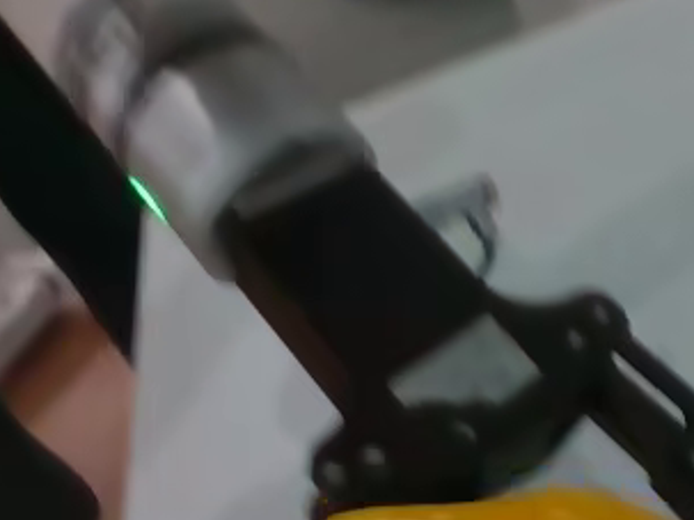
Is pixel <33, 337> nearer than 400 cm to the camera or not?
Yes

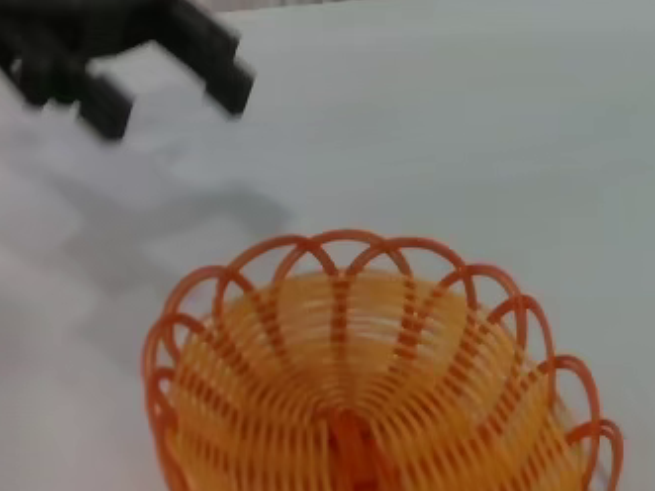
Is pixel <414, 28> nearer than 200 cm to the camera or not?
Yes

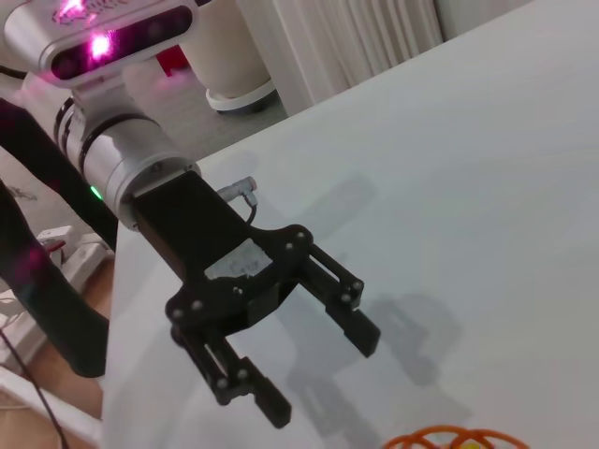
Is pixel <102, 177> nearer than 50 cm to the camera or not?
Yes

